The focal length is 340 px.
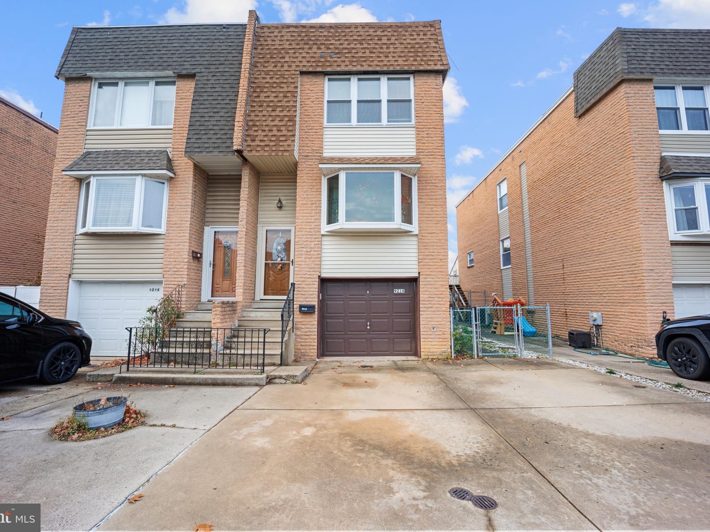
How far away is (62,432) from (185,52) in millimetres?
10635

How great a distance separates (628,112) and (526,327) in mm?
7993

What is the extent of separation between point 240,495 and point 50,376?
5.98 metres

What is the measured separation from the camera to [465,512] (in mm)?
2560

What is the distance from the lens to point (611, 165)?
1076 centimetres

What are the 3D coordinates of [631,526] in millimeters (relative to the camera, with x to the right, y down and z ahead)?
(1943, 1835, 2427)

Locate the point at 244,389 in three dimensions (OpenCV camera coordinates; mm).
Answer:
(-1974, 2206, 6096)

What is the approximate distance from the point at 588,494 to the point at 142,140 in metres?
12.2

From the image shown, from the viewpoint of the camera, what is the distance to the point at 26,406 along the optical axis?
5.20 m

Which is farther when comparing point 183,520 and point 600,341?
point 600,341

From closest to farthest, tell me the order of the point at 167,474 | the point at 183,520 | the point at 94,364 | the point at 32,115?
the point at 183,520 < the point at 167,474 < the point at 94,364 < the point at 32,115

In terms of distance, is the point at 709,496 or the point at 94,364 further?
the point at 94,364

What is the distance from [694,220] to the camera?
31.6ft

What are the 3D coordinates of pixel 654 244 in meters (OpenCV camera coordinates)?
(8.32, -0.60, 9.59)

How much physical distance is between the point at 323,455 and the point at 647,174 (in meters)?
11.6

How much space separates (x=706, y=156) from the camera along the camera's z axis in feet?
32.4

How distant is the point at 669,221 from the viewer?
31.8 ft

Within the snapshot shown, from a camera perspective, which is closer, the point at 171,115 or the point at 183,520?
the point at 183,520

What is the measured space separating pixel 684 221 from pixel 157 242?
14.8 meters

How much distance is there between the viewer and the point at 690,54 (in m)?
10.3

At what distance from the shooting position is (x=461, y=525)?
7.94 feet

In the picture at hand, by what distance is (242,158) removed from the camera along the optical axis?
9.35 metres

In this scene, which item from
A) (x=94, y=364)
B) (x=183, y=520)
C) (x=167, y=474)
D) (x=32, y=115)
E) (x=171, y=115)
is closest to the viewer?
(x=183, y=520)
